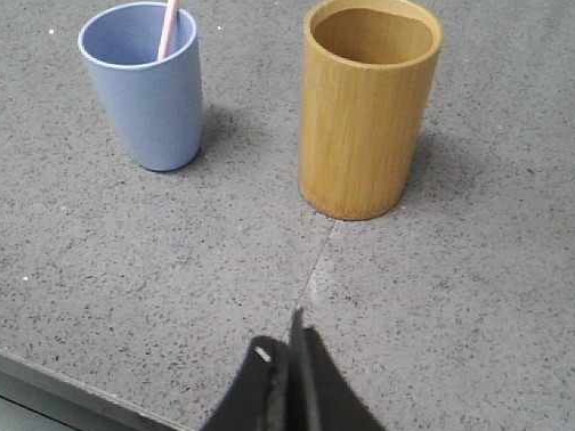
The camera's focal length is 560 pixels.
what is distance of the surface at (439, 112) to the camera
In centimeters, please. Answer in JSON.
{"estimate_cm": 48.8}
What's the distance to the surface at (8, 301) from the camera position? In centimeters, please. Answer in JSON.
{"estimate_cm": 36.4}
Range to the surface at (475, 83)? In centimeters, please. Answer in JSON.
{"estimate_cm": 51.5}
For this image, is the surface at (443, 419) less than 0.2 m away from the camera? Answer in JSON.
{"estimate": false}
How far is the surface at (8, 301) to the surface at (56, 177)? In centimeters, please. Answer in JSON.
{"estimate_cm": 11.3}
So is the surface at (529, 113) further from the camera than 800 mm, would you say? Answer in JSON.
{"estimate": false}
